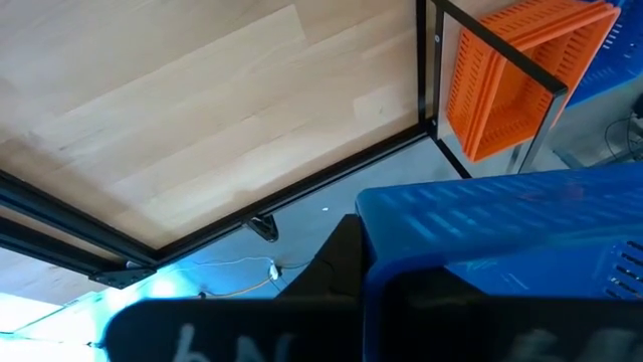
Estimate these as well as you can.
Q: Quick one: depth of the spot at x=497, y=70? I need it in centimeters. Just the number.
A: 27.6
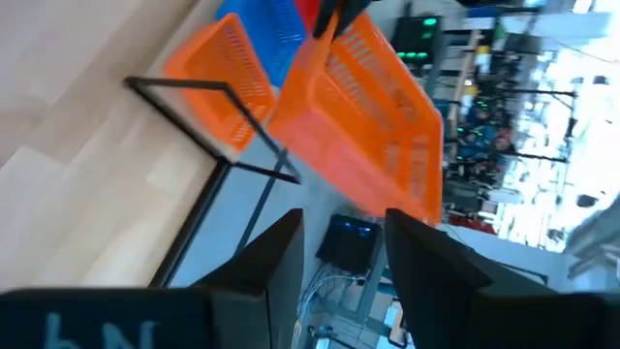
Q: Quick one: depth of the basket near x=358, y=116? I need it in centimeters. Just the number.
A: 32.4
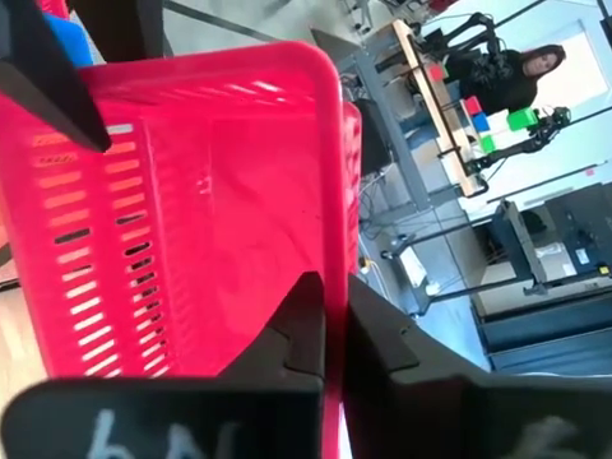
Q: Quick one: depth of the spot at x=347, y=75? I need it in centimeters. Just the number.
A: 313.7
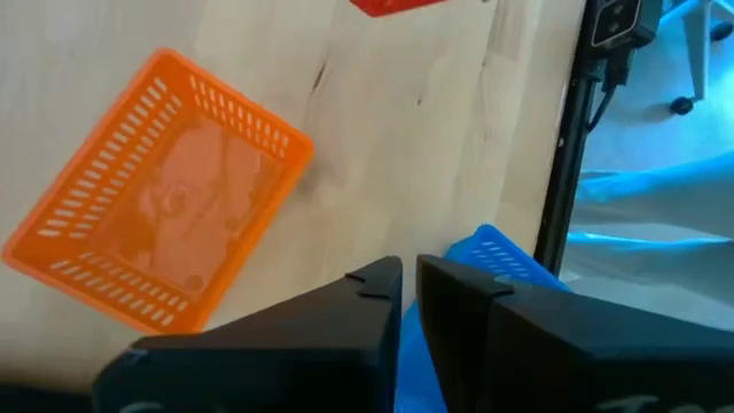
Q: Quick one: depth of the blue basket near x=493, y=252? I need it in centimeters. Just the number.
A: 30.8
